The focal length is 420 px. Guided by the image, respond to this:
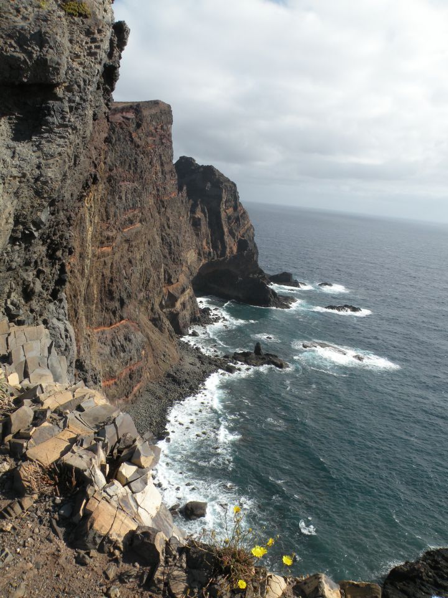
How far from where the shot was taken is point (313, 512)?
3128cm

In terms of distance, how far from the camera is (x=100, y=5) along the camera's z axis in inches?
635

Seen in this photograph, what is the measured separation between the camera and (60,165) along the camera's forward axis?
1711 centimetres

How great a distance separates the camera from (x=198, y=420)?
133 ft

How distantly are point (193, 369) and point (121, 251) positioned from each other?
1765 cm

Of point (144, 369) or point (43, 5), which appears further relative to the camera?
point (144, 369)

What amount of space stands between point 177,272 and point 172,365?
52.6 ft

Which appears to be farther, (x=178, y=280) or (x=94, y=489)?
(x=178, y=280)

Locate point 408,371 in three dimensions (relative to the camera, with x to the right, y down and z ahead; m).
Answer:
(25.27, 9.93, 57.31)

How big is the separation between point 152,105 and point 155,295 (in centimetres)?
2278

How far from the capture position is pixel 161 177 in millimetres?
53000

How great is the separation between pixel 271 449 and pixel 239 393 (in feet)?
33.9

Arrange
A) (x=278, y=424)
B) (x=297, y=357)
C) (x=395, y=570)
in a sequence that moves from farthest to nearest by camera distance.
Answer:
1. (x=297, y=357)
2. (x=278, y=424)
3. (x=395, y=570)

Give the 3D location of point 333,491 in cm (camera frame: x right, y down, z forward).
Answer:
(879, 1546, 3369)

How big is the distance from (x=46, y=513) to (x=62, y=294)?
16129 millimetres

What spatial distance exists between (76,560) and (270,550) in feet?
73.6

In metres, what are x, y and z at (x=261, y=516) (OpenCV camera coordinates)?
(2.66, 15.60, 30.02)

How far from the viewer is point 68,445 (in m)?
11.7

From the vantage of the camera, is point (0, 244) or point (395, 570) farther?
point (395, 570)

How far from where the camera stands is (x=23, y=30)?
1337 centimetres

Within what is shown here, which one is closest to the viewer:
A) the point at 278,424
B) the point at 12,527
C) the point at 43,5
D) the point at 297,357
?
the point at 12,527

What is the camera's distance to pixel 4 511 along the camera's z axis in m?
9.64

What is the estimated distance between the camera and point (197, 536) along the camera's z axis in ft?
89.0
